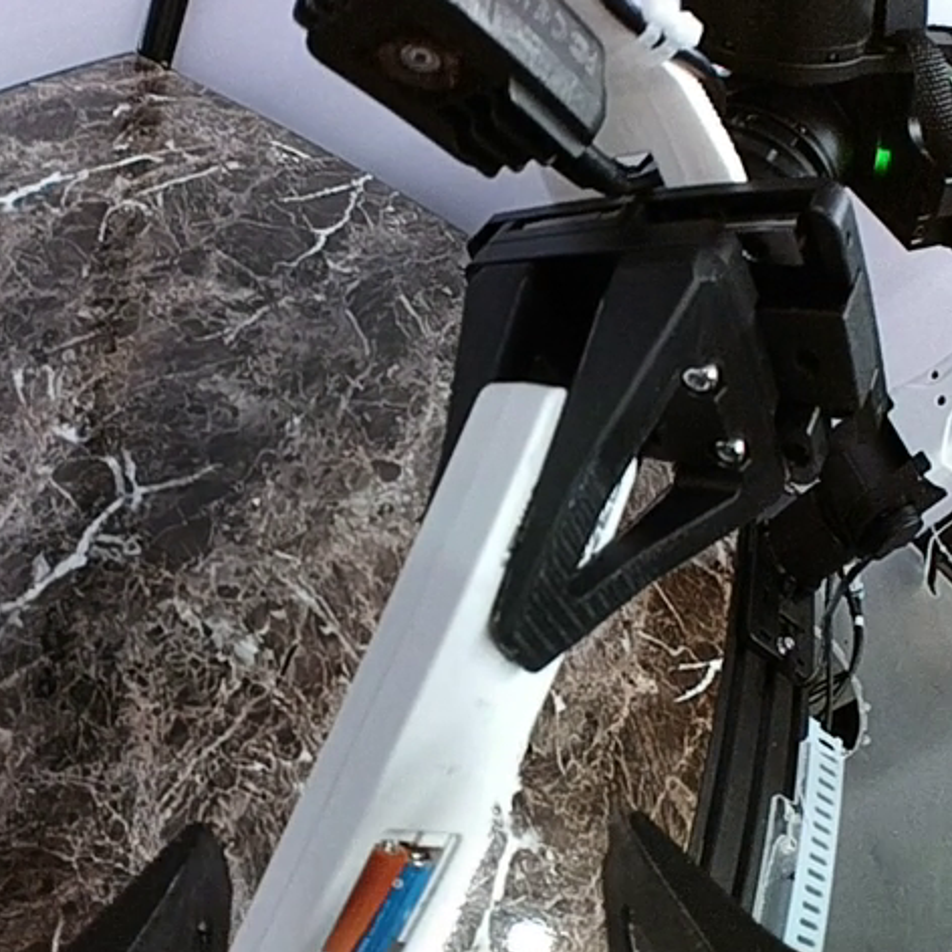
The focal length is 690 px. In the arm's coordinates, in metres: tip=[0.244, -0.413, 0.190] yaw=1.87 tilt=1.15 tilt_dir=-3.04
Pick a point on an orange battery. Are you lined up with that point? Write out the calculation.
Orange battery: pixel (386, 866)
Going straight down, the gripper lands at: (358, 874)
Error right in the image ~ 0.007 m
Error up in the image ~ 0.002 m
Image right, in the arm's axes = (cos(yaw), sin(yaw)) = (cos(1.87), sin(1.87)) = (-0.295, 0.956)
Image up, in the arm's axes = (-sin(yaw), cos(yaw)) = (-0.956, -0.295)
Move = error right * image right + error up * image up = 0.007 * (-0.295, 0.956) + 0.002 * (-0.956, -0.295) = (-0.004, 0.006) m
Target = tip + move = (0.244, -0.413) + (-0.004, 0.006) = (0.240, -0.407) m
Distance to move = sqrt((-0.004)**2 + 0.006**2) = 0.007 m
Lined up (within 0.02 m)? 0.007 < 0.02, so yes
